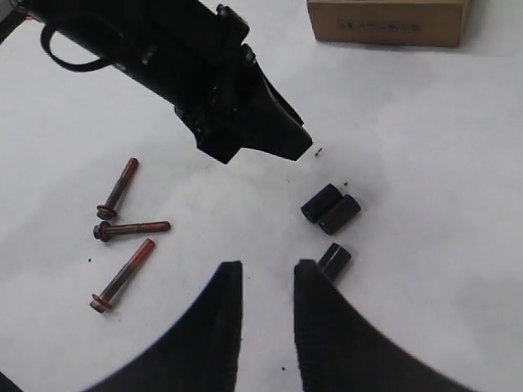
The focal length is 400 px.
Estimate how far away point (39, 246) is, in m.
0.418
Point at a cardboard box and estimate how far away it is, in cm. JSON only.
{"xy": [388, 20], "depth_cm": 39.3}
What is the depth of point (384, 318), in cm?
28.6
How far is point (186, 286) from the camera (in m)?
0.345
